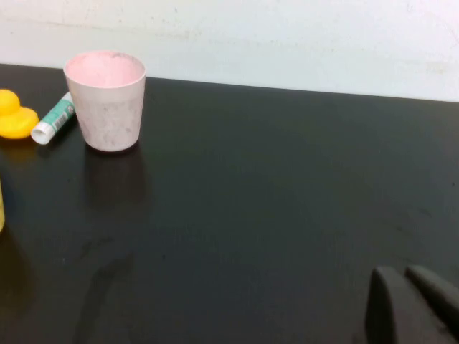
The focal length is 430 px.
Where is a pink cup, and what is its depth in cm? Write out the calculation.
Pixel: (105, 80)
Edge pixels: (104, 51), (104, 150)
Size in the image = 150 - 51 = 99 px
Physical size ~ 10.9 cm
Depth = focal length * physical size / size in the image = 430 * 10.9 / 99 = 47.3 cm
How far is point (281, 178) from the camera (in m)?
0.47
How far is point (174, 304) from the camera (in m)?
0.34
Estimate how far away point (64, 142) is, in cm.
47.4
